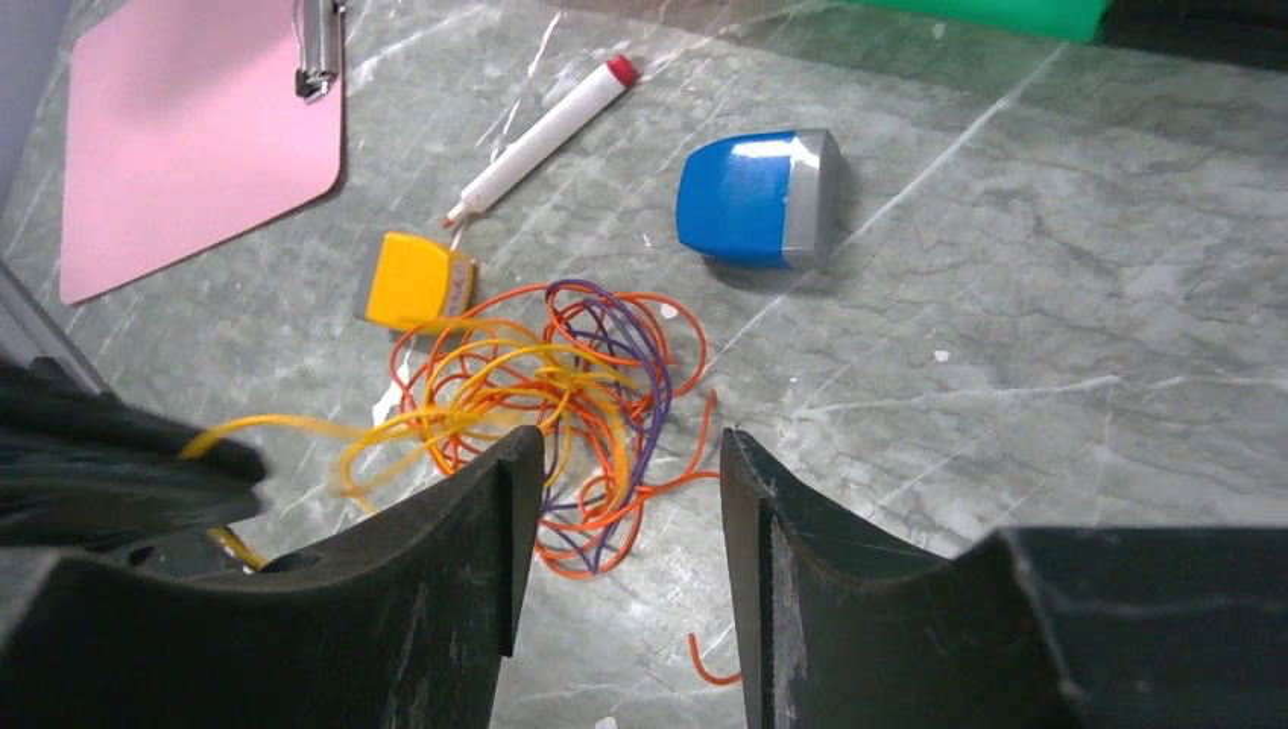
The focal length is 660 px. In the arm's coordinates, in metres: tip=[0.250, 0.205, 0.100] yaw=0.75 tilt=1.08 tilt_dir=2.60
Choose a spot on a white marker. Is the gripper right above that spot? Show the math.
White marker: at (609, 79)
Spot straight below the gripper: (762, 448)
Error right in the picture: about -0.056 m
Error up in the picture: about 0.147 m
Picture right, in the arm's axes = (cos(yaw), sin(yaw)) = (cos(0.75), sin(0.75)) = (0.732, 0.682)
Picture up, in the arm's axes = (-sin(yaw), cos(yaw)) = (-0.682, 0.732)
Move = error right * picture right + error up * picture up = -0.056 * (0.732, 0.682) + 0.147 * (-0.682, 0.732) = (-0.141, 0.069) m
New position = tip + move = (0.250, 0.205) + (-0.141, 0.069) = (0.109, 0.274) m
Distance to move = sqrt((-0.141)^2 + 0.069^2) = 0.157 m
Lined up (within 0.02 m)? 0.157 >= 0.02, so no
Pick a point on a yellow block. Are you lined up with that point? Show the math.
Yellow block: at (418, 281)
Spot straight below the gripper: (762, 448)
Error right in the picture: about -0.146 m
Error up in the picture: about 0.072 m
Picture right, in the arm's axes = (cos(yaw), sin(yaw)) = (cos(0.75), sin(0.75)) = (0.732, 0.682)
Picture up, in the arm's axes = (-sin(yaw), cos(yaw)) = (-0.682, 0.732)
Move = error right * picture right + error up * picture up = -0.146 * (0.732, 0.682) + 0.072 * (-0.682, 0.732) = (-0.156, -0.047) m
New position = tip + move = (0.250, 0.205) + (-0.156, -0.047) = (0.094, 0.158) m
Distance to move = sqrt((-0.156)^2 + (-0.047)^2) = 0.163 m
Lined up (within 0.02 m)? 0.163 >= 0.02, so no
